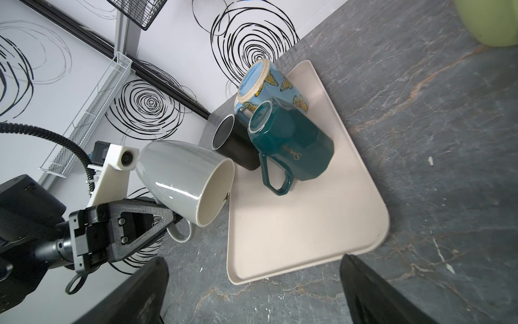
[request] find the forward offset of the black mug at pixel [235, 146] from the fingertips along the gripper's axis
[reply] 270 mm
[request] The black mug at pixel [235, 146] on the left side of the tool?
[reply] Yes
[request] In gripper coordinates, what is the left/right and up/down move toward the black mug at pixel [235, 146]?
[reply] Left by 31 mm / down by 49 mm
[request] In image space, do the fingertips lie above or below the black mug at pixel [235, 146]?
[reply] Below
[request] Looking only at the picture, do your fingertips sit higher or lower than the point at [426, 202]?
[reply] Lower
